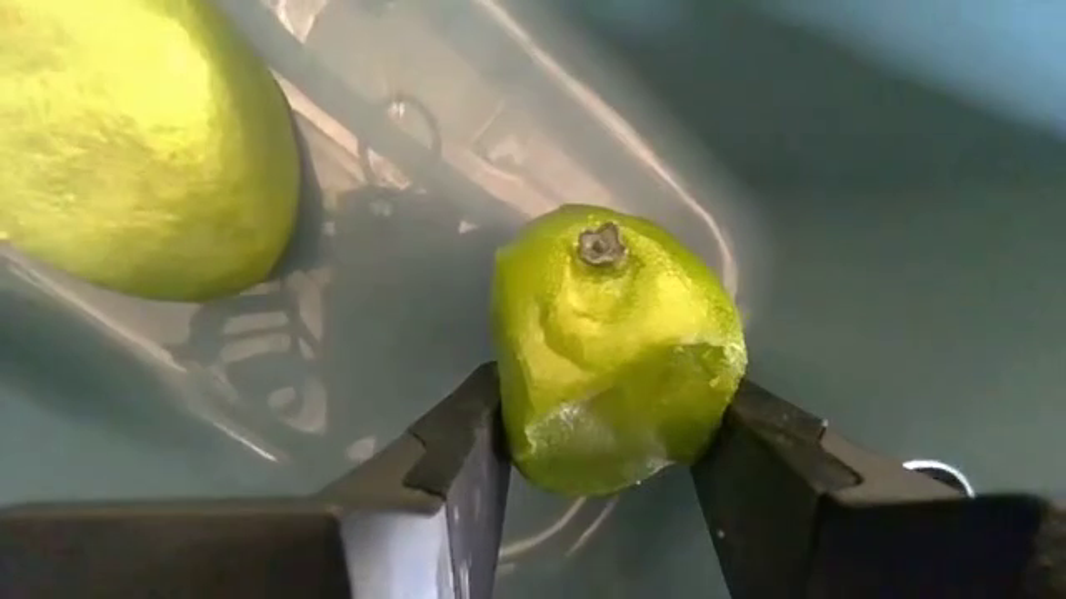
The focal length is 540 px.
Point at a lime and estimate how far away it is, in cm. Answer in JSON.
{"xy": [617, 318], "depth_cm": 7.8}
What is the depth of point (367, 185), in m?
0.113
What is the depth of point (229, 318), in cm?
11.0
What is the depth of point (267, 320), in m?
0.111
